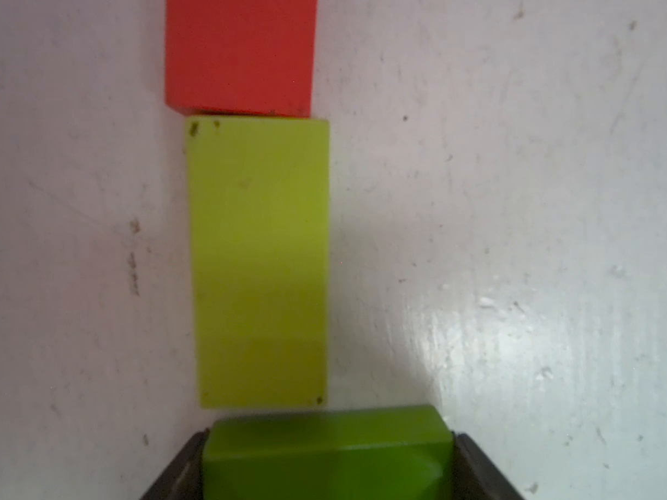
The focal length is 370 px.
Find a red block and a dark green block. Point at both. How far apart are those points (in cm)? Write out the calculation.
Red block: at (241, 16), depth ~ 7.1 cm
Dark green block: at (325, 492), depth ~ 8.3 cm
Offset across the image ~ 9.6 cm
Depth offset = 8.3 - 7.1 = 1.2 cm
Straight-line distance = sqrt(offset across the image**2 + depth offset**2) = sqrt(9.6**2 + 1.2**2) = 9.7 cm
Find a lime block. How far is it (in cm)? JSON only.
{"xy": [260, 260], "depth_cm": 7.8}
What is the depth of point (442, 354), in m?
0.10
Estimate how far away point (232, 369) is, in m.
0.08
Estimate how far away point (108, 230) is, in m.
0.09
